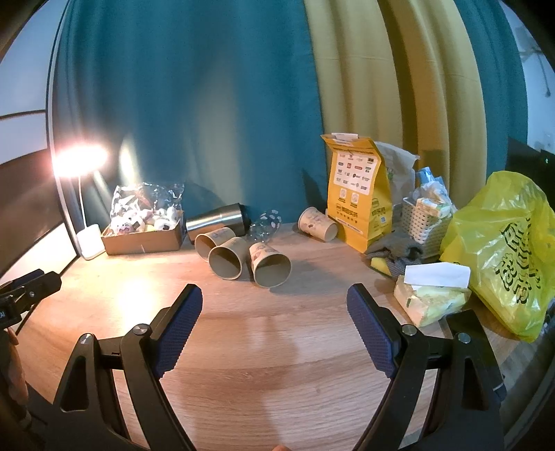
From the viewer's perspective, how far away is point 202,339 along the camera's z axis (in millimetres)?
281

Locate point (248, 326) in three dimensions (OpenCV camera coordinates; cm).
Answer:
(-4.0, 15.4, 30.6)

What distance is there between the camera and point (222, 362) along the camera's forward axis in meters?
0.245

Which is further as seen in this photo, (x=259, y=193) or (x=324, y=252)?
(x=259, y=193)

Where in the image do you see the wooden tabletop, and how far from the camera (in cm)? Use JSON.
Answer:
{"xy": [264, 364], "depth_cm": 24.2}

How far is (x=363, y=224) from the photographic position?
0.430 m

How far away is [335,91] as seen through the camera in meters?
0.488

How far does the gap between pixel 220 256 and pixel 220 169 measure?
0.862 feet

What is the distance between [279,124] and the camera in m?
0.525

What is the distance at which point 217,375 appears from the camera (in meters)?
0.225

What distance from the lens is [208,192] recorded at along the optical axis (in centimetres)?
60.6

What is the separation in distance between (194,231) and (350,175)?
40.4cm

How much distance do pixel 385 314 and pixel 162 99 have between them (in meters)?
0.633

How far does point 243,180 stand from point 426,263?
1.686 feet

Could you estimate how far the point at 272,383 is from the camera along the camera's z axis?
0.215m

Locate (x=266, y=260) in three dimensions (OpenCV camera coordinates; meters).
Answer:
(-0.014, 0.065, 0.415)

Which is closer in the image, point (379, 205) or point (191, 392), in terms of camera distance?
point (191, 392)

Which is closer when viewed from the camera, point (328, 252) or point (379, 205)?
point (379, 205)
